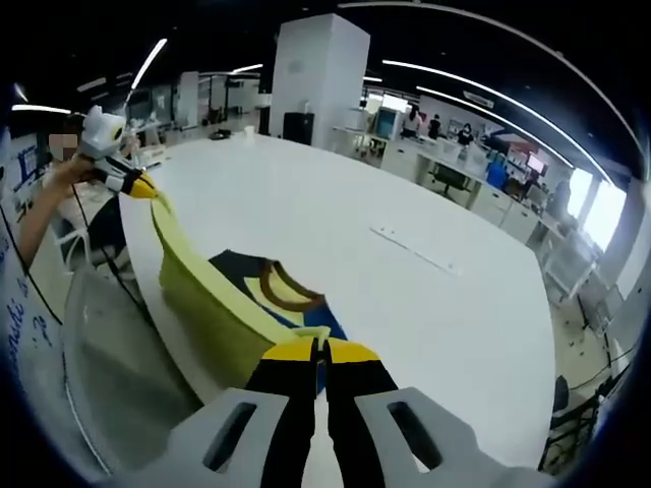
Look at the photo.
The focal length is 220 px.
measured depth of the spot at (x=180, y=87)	3.76 m.
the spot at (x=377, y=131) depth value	2.30 m.
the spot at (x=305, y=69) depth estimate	2.29 m.
